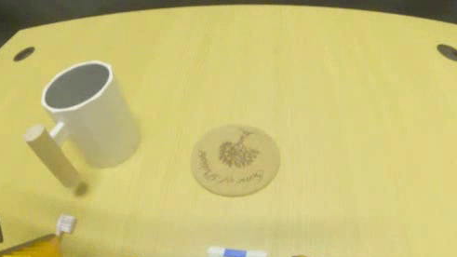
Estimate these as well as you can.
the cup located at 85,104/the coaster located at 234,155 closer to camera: cup
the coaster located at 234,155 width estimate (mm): 86
